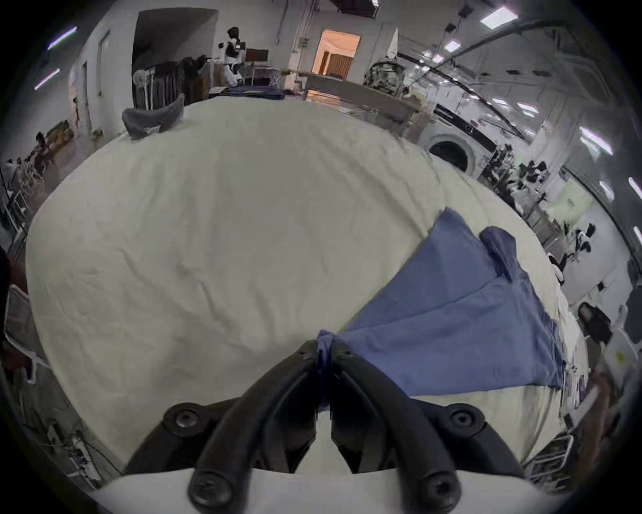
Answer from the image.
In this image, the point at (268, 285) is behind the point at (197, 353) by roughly 5.0 cm.
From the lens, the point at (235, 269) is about 17.5 cm away.
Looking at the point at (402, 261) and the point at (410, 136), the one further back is the point at (410, 136).
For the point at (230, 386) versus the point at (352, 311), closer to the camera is the point at (230, 386).
